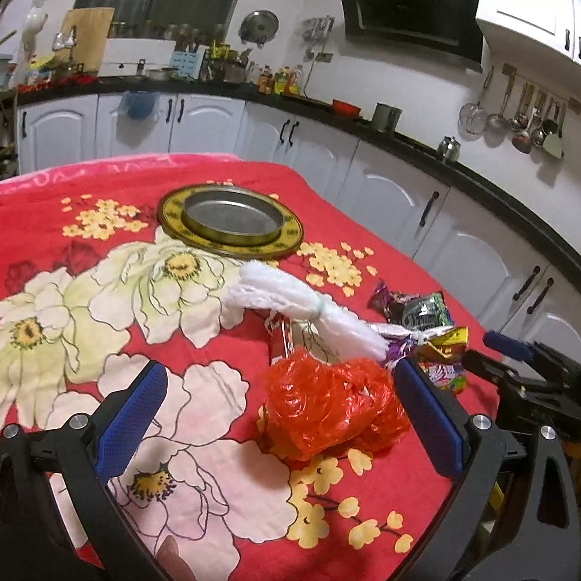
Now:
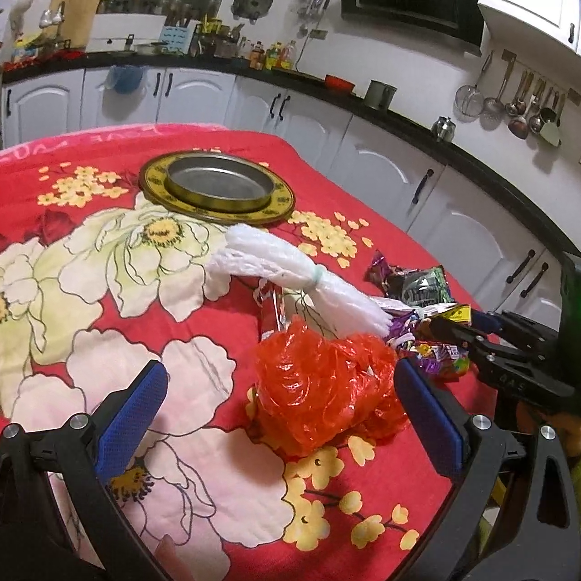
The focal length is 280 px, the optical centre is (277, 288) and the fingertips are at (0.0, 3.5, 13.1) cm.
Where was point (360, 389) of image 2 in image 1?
[355, 406]
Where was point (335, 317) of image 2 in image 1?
[337, 343]
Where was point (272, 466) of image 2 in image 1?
[278, 473]
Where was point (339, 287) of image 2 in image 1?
[341, 317]
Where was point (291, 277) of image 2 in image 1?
[297, 309]
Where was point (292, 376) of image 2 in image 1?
[292, 394]
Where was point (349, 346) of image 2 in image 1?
[346, 370]
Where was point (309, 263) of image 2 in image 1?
[314, 297]
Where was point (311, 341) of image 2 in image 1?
[310, 366]
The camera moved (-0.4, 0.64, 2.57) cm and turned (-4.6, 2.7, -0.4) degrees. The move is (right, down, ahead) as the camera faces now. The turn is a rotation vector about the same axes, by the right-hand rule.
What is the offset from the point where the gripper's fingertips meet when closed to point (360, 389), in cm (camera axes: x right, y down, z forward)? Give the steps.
In image 1: (355, 406)
Lens distortion: significant, but it mostly cancels in the depth
With the camera's turn undone = (355, 406) rotated by (4.6, -2.7, 0.4) degrees = (338, 380)
Disparity in x = 338 - 360 = -22 px
Pixels from centre = 338 - 277 = 61 px
Depth = (focal length · move right - pixels from centre · move ahead) / disparity = (280 · (-0.4) - 61 · 2.57) / (-22) = (-112 - 156.77) / (-22) = -268.77 / (-22) = 12.2 cm
Right of the camera ≈ 3.9 cm
Down from the camera ≈ 4.8 cm
Offset = (right, down, depth) - fingertips = (3.9, 4.8, 12.2) - (0.0, 3.5, 13.1) = (3.9, 1.3, -0.9) cm
Would closing now pinch that exact spot? maybe
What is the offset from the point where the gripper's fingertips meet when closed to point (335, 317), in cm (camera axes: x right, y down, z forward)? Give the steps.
In image 1: (337, 343)
Lens distortion: too large to triangulate
Estimated depth ≈ 19.7 cm
Right of the camera = (x - centre x) · depth / focal length = (335 - 277) · 19.7 / 280 = 4.1 cm
Down from the camera = (y - centre y) · depth / focal length = (317 - 288) · 19.7 / 280 = 2.0 cm
Offset = (right, down, depth) - fingertips = (4.1, 2.0, 19.7) - (0.0, 3.5, 13.1) = (4.1, -1.5, 6.6) cm
Would closing now pinch that exact spot? no
